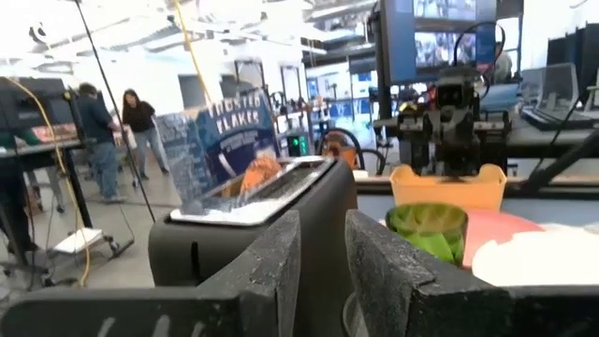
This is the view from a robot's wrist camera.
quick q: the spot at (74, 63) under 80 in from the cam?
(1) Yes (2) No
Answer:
2
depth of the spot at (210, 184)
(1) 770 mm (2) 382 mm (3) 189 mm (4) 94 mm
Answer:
2
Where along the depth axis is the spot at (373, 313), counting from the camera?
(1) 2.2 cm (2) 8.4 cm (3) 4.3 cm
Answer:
2
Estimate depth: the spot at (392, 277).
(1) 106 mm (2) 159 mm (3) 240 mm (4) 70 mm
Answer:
4
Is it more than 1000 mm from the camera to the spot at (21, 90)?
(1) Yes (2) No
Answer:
1
